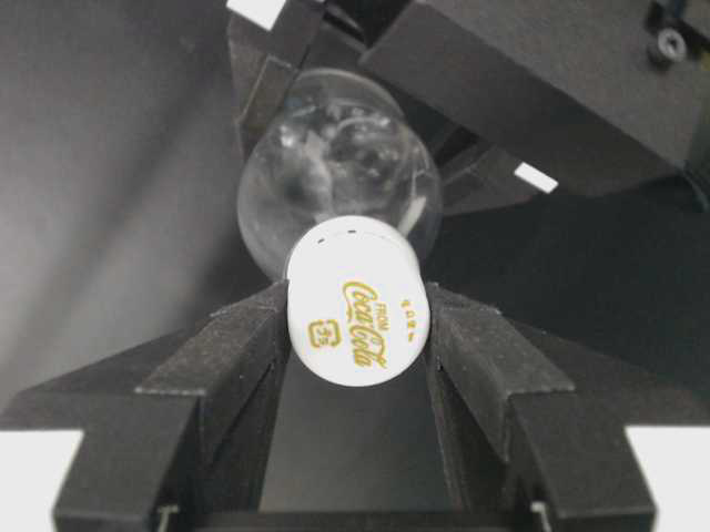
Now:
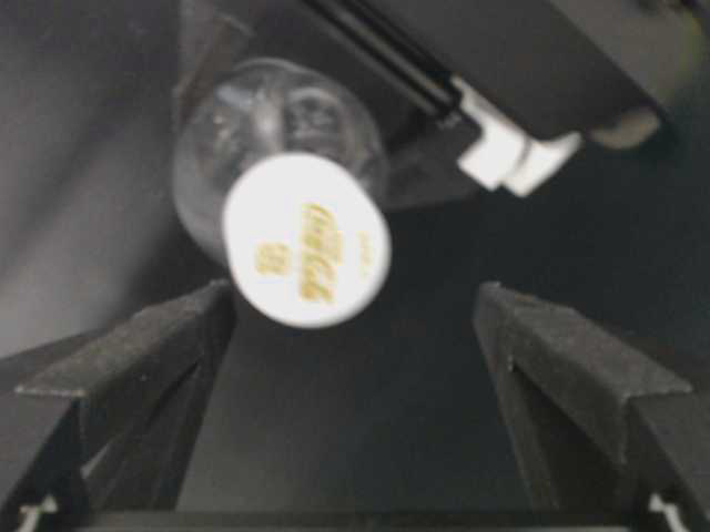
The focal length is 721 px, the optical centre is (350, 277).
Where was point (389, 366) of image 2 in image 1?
hidden
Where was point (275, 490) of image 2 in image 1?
[343, 467]
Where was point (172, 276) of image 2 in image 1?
[234, 271]
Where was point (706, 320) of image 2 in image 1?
out of view
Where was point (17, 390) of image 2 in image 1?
on the gripper
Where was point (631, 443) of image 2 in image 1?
on the gripper
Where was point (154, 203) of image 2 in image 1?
[213, 202]
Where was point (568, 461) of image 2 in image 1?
on the gripper
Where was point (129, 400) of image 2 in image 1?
on the gripper
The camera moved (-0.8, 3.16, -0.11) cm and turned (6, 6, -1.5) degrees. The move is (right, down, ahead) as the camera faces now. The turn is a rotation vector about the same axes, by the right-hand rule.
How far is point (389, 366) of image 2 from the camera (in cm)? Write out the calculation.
In image 1: hidden, so can't triangulate
Depth by eye ≈ 37.0 cm
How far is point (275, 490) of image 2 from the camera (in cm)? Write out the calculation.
In image 1: (343, 467)
Lens distortion: small
Without the rotation = (343, 467) rotated by (-6, -6, 1.5) degrees = (259, 551)
Disparity in y = 551 - 490 = 61 px
Pixels from centre = 551 - 277 = 274 px
Depth = (focal length × move down - pixels from centre × move ahead) / disparity = (721 × 3.16 - 274 × (-0.11)) / 61 = (2278.36 - (-30.14)) / 61 = 2308.5 / 61 = 37.8 cm
